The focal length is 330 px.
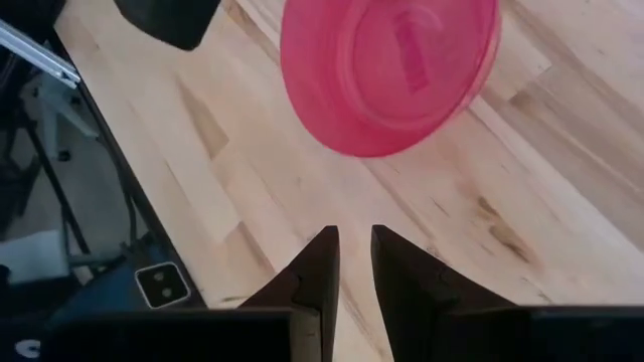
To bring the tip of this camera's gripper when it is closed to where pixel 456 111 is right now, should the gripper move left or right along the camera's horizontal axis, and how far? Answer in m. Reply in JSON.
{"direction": "right", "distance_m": 0.050}

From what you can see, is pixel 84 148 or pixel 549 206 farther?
pixel 84 148

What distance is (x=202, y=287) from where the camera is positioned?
340 mm

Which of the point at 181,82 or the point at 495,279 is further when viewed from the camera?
the point at 181,82

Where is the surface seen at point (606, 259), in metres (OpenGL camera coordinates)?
(0.169, -0.047, -0.197)

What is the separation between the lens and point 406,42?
0.589ft

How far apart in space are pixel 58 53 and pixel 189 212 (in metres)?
0.34

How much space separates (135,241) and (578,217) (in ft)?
1.27

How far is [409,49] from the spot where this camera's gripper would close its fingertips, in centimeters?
12.0

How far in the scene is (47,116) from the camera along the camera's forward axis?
80.03 inches

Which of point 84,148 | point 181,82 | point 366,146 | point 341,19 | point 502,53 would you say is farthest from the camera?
point 84,148

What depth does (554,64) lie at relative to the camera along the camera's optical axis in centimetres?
20.9

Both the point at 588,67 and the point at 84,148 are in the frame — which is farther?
the point at 84,148

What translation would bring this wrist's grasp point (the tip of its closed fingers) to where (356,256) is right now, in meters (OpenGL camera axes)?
(0.013, -0.042, -0.158)

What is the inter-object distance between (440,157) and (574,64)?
9.8cm

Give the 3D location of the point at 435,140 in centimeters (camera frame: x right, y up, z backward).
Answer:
(7.9, 3.1, -24.2)

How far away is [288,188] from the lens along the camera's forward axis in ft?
0.97

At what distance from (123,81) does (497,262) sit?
44.5cm

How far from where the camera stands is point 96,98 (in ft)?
1.39

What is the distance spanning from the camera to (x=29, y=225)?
2.21 m

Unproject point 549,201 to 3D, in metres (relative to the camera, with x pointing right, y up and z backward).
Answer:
(0.143, -0.012, -0.210)

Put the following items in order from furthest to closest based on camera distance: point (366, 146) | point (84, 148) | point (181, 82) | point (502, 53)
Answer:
point (84, 148), point (181, 82), point (502, 53), point (366, 146)

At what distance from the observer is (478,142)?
228 millimetres

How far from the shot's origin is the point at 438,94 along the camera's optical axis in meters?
0.17

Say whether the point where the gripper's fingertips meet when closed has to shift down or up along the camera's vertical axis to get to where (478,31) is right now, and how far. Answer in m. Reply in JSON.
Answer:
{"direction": "up", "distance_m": 0.089}

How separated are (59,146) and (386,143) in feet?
8.38

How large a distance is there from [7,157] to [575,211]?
326.1 cm
